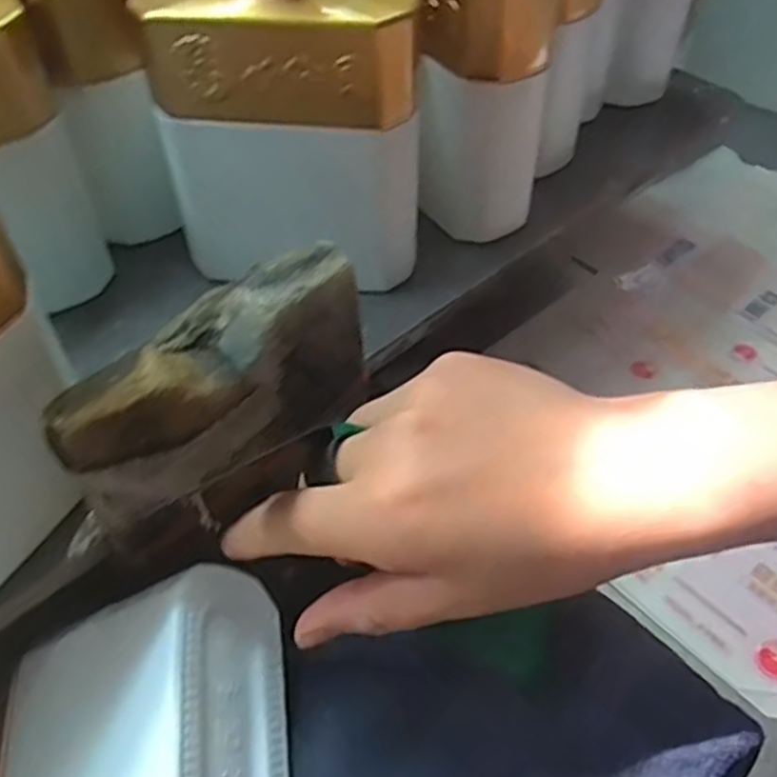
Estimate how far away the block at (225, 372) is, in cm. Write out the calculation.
Edges: (52, 454), (357, 289)
Real span ≈ 12.6 cm
Apparent span = sqrt((357 - 52)^2 + (454 - 289)^2) = 347 px
Focal length ≈ 760 px
Distance from the camera = focal length * real span / apparent span = 760 * 12.6 / 347 = 27.6 cm
